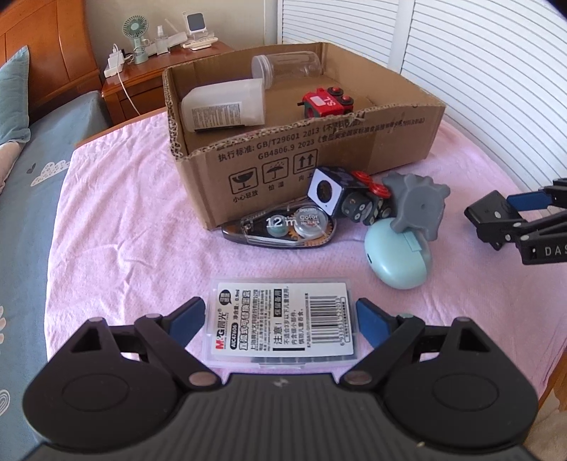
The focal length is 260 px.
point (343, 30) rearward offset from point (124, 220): 0.457 m.
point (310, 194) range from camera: 0.207 m.
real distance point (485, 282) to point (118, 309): 0.302 m.
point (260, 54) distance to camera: 0.317 m.
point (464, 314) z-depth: 0.163 m.
